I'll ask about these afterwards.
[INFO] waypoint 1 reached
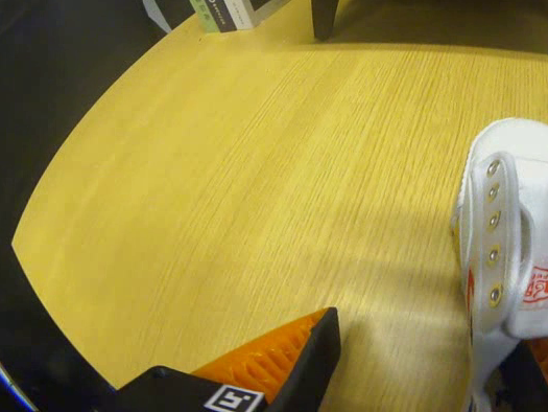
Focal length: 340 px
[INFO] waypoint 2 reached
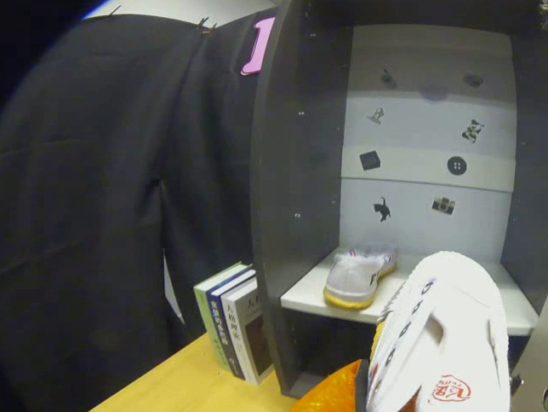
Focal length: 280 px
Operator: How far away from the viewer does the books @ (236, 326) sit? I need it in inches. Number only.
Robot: 19.0
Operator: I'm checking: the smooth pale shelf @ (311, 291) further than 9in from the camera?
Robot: yes
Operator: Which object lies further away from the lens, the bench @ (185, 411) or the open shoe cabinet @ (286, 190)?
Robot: bench
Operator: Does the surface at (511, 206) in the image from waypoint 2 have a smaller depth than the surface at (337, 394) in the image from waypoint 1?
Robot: no
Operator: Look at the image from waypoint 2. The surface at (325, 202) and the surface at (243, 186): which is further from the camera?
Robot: surface at (243, 186)
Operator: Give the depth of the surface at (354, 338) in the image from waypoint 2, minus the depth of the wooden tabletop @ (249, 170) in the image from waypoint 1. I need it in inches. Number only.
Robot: 8.1
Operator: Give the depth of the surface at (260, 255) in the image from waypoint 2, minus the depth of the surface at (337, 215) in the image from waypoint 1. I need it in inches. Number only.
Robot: 4.1
